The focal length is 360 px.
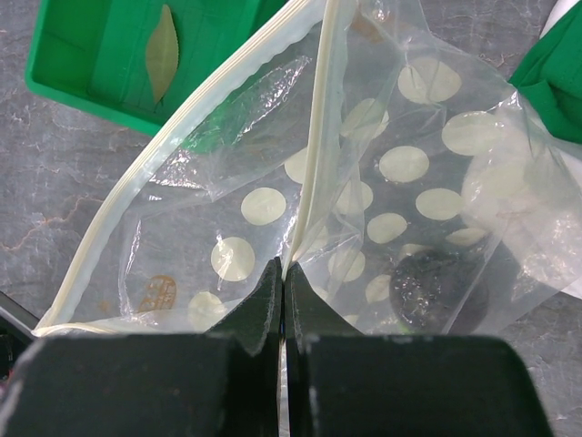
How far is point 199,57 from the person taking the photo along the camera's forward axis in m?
0.36

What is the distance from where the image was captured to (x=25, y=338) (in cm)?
45.4

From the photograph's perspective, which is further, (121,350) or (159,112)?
(159,112)

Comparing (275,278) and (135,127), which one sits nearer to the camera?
(275,278)

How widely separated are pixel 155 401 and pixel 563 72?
11.75 inches

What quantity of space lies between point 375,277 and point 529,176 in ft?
0.43

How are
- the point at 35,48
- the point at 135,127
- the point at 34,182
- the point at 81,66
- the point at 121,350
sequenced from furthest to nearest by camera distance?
the point at 34,182
the point at 81,66
the point at 35,48
the point at 135,127
the point at 121,350

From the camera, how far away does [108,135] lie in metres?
0.41

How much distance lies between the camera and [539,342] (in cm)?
26.5

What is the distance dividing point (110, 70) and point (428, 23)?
33.8 cm

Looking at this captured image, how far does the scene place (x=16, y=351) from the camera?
449 millimetres

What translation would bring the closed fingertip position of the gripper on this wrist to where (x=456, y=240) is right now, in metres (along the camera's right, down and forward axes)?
(0.129, -0.004, 0.122)

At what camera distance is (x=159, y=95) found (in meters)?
0.38

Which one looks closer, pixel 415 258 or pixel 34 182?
pixel 415 258

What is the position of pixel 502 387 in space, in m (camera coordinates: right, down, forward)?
(0.019, 0.015, 0.031)

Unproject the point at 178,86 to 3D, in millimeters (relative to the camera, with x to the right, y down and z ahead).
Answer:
(-116, -139, 370)

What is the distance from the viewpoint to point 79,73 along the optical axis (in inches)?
15.80

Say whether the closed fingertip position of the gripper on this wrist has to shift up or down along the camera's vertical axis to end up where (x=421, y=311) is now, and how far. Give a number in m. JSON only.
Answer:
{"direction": "down", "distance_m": 0.050}

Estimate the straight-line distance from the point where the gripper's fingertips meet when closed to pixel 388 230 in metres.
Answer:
0.15

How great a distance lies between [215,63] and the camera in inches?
13.99

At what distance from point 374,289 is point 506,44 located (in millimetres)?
214

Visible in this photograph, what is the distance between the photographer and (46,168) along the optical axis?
0.44m

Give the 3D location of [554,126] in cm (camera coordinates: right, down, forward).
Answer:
(18.3, -6.4, 24.3)

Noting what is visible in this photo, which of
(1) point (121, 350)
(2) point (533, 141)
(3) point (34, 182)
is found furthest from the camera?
(3) point (34, 182)

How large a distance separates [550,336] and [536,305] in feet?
0.08

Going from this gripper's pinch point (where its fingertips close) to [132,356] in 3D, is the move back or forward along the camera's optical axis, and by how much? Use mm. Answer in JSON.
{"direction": "back", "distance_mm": 116}

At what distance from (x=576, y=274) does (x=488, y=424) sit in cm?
28.7
